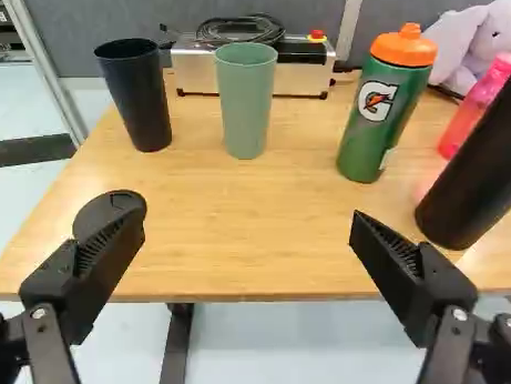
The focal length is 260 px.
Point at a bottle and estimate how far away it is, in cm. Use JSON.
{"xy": [397, 68], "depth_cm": 29.6}
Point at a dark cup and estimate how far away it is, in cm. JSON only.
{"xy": [129, 61], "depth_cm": 35.0}
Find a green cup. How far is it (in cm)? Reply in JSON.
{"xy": [242, 83], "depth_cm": 35.3}
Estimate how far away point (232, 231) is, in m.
0.345
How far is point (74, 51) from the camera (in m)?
0.745
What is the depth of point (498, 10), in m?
0.493
